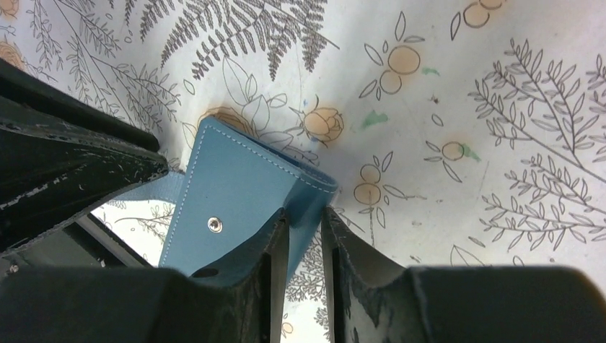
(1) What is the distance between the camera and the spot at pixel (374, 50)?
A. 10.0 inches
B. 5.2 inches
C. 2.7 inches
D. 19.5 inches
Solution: B
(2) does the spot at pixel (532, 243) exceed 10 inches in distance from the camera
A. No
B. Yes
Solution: A
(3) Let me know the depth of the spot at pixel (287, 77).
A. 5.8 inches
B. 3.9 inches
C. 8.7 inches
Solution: A
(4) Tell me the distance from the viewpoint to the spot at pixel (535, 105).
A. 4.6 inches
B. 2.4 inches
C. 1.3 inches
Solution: A
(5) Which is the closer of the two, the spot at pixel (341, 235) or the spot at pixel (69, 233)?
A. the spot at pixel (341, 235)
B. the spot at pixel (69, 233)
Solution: A
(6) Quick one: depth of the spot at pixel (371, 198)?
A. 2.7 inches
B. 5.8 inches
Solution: B
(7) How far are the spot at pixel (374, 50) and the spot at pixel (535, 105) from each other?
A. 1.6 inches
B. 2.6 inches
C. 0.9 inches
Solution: B
